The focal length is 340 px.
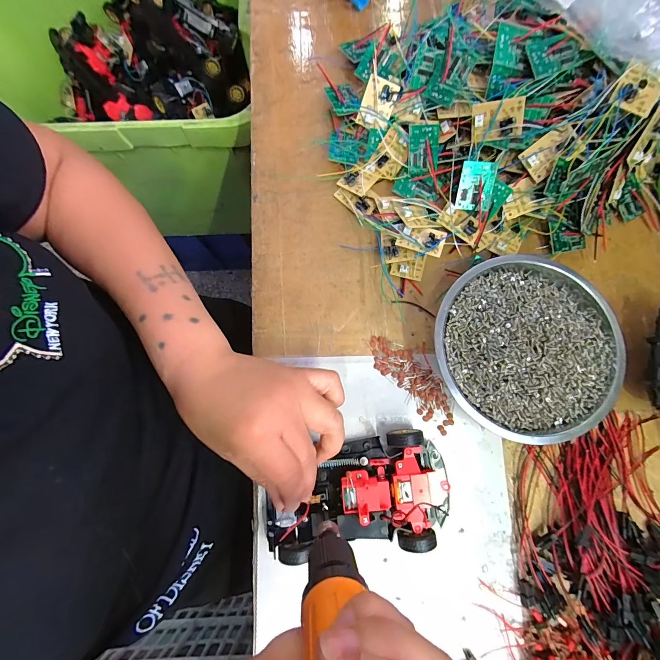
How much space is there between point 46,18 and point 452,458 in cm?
105.9

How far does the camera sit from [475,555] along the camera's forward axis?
27.3 centimetres

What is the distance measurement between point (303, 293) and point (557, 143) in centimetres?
24.9

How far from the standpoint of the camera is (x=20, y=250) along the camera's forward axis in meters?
0.180

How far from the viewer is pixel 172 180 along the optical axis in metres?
0.557

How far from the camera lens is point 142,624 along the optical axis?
322 millimetres

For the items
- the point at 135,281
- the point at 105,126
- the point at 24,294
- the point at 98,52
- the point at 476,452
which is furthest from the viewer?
the point at 98,52

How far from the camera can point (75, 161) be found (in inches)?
10.07

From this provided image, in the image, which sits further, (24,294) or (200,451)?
(200,451)

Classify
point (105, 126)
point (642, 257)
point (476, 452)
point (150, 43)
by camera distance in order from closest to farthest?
point (476, 452), point (642, 257), point (105, 126), point (150, 43)

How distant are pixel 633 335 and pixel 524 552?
0.704ft

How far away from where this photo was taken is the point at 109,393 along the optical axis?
0.208m

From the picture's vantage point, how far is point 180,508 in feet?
0.956

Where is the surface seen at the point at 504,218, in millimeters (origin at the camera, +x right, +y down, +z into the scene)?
(164, -104, 312)

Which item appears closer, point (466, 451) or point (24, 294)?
point (24, 294)

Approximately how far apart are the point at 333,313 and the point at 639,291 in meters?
0.291

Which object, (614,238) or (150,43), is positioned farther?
(150,43)

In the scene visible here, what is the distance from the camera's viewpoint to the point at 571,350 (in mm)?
252

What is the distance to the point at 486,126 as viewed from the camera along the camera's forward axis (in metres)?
0.290

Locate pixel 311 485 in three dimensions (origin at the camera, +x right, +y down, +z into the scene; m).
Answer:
(-0.013, 0.110, 0.235)

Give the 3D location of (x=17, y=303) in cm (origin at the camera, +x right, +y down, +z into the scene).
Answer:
(-16.1, -1.4, 17.5)

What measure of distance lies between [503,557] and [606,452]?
12.4 cm

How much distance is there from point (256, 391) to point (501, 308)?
7.80 inches
